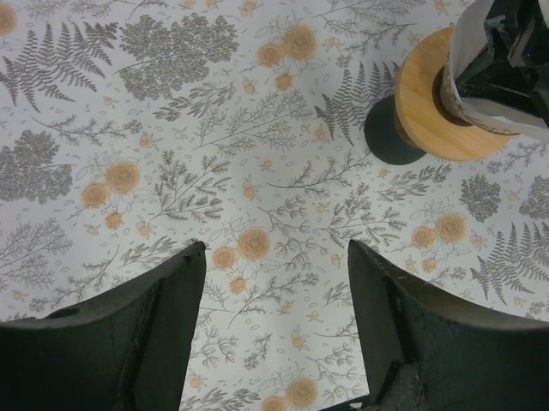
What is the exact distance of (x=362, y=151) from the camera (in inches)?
17.17

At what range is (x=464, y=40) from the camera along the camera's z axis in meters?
0.25

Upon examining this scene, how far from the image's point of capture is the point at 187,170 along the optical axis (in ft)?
1.37

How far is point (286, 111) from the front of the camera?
16.87 inches

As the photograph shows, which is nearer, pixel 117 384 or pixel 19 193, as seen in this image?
pixel 117 384

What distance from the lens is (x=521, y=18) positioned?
171 millimetres

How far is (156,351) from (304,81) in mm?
399

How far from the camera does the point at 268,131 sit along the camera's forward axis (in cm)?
42.6

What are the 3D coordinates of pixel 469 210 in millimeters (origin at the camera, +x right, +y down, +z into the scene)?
(255, 5, 448)

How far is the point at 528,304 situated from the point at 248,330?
38.2 centimetres

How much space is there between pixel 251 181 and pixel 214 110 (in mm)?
101

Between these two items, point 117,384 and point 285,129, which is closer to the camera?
point 117,384

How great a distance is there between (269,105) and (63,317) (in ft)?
1.27

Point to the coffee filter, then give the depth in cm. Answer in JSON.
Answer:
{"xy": [468, 59], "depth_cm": 25.4}

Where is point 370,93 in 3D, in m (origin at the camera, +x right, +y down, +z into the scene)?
(0.118, -0.147, 0.437)

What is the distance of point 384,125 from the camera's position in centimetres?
38.7

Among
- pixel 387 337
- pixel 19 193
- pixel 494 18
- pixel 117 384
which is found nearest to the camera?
pixel 117 384

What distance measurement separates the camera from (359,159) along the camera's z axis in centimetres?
43.6
